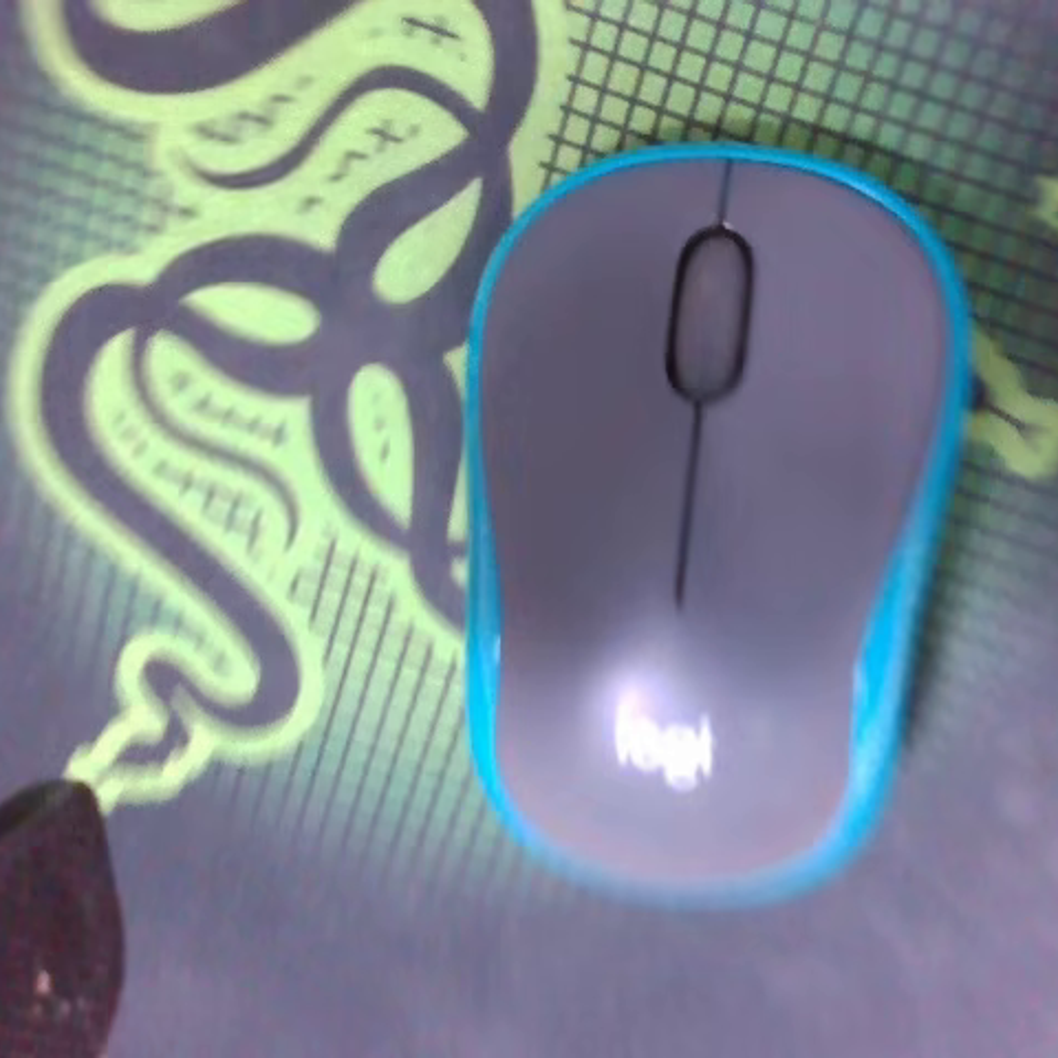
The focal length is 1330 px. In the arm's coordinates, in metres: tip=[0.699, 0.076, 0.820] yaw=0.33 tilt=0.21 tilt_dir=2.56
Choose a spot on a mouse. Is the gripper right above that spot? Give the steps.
Mouse: pixel (721, 380)
Going straight down, the gripper lands at: (679, 724)
Offset right in the picture ≈ 0.004 m
Offset up in the picture ≈ 0.040 m
Picture right, in the arm's axes = (cos(yaw), sin(yaw)) = (cos(0.33), sin(0.33)) = (0.946, 0.324)
Picture up, in the arm's axes = (-sin(yaw), cos(yaw)) = (-0.324, 0.946)
Move = offset right · picture right + offset up · picture up = 0.004 · (0.946, 0.324) + 0.040 · (-0.324, 0.946) = (-0.009, 0.039) m
Target = tip + move = (0.699, 0.076) + (-0.009, 0.039) = (0.690, 0.115) m
Distance to move = √((-0.009)² + 0.039²) = 0.040 m
Lined up (within 0.02 m)? 0.040 ≥ 0.02, so no
